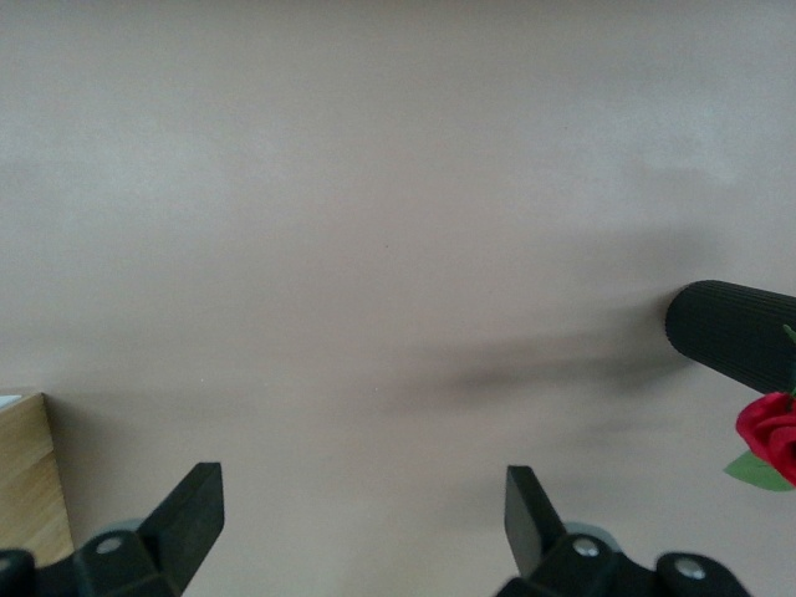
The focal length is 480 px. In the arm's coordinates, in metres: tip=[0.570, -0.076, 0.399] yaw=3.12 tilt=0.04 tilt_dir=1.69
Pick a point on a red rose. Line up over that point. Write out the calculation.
Red rose: at (771, 429)
Spot straight below the gripper: (386, 300)
Gap right in the image ≈ 0.214 m
Gap up in the image ≈ -0.027 m
Image right, in the arm's axes = (cos(yaw), sin(yaw)) = (cos(3.12), sin(3.12)) = (-1.000, 0.022)
Image up, in the arm's axes = (-sin(yaw), cos(yaw)) = (-0.022, -1.000)
Move = gap right * image right + gap up * image up = 0.214 * (-1.000, 0.022) + (-0.027) * (-0.022, -1.000) = (-0.213, 0.032) m
New position = tip + move = (0.570, -0.076) + (-0.213, 0.032) = (0.357, -0.044) m
Length of the move = sqrt((-0.213)^2 + 0.032^2) = 0.215 m
Lined up to begin with (within 0.02 m)? 0.215 >= 0.02, so no
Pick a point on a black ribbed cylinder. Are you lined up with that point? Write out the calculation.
Black ribbed cylinder: at (735, 337)
Spot straight below the gripper: (386, 300)
Gap right in the image ≈ 0.329 m
Gap up in the image ≈ -0.022 m
Image right, in the arm's axes = (cos(yaw), sin(yaw)) = (cos(3.12), sin(3.12)) = (-1.000, 0.022)
Image up, in the arm's axes = (-sin(yaw), cos(yaw)) = (-0.022, -1.000)
Move = gap right * image right + gap up * image up = 0.329 * (-1.000, 0.022) + (-0.022) * (-0.022, -1.000) = (-0.329, 0.029) m
New position = tip + move = (0.570, -0.076) + (-0.329, 0.029) = (0.241, -0.047) m
Length of the move = sqrt((-0.329)^2 + 0.029^2) = 0.330 m
Lined up (within 0.02 m)? 0.330 >= 0.02, so no
